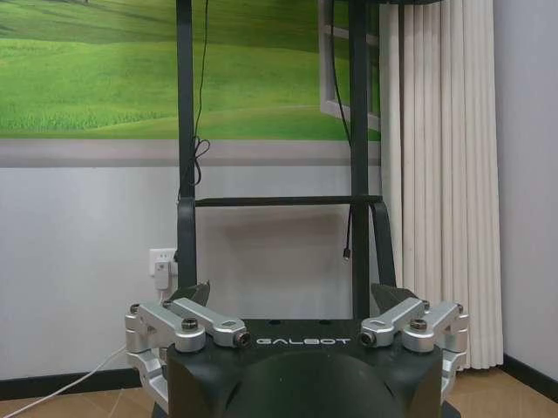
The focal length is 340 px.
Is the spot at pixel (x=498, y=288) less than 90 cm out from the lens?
no
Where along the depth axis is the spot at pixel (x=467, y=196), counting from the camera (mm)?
Somewhere near 1090 mm.
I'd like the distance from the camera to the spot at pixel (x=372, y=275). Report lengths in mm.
About 1105 mm.
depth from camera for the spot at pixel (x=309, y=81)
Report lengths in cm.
114.1 cm, roughly.
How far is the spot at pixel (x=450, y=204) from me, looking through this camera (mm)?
The spot at pixel (x=450, y=204) sits about 1082 mm away.
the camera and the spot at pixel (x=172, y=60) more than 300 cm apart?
no
